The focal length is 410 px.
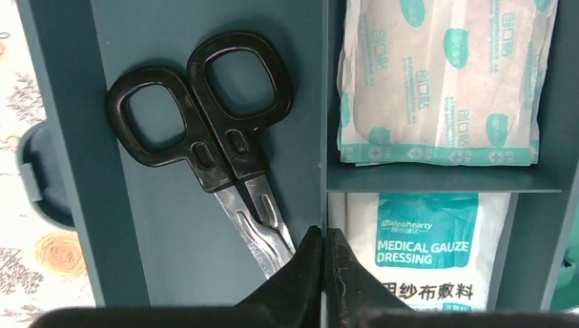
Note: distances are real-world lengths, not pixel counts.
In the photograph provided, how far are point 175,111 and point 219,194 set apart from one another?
0.108 ft

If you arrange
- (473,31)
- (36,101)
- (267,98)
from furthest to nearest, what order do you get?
(36,101) > (267,98) > (473,31)

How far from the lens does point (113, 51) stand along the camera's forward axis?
14.0 centimetres

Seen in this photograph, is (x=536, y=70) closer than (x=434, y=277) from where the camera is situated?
Yes

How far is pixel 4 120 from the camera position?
0.900 feet

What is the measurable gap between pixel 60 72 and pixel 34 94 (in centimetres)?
17.1

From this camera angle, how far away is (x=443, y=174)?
0.434 ft

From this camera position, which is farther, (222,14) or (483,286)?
(483,286)

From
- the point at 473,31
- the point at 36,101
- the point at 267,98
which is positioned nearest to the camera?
the point at 473,31

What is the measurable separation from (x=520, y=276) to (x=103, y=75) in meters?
0.167

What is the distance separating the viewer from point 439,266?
0.494ft

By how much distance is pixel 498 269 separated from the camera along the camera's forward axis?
15.8 cm

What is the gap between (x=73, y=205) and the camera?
135 millimetres

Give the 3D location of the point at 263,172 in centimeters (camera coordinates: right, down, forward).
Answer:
(-0.9, 0.3, 14.6)

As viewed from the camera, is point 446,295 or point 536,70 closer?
point 536,70

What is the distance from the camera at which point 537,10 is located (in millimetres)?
119

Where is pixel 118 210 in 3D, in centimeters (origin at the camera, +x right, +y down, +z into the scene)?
(-6.1, 1.7, 15.3)

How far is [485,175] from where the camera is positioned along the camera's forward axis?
0.132 metres

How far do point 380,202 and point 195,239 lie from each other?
74mm

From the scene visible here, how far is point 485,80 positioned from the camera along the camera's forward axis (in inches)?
4.92

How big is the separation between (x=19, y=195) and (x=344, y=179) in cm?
26.0

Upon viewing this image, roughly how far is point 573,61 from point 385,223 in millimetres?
79

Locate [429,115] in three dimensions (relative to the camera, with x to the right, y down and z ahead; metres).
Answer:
(0.044, -0.015, 0.128)
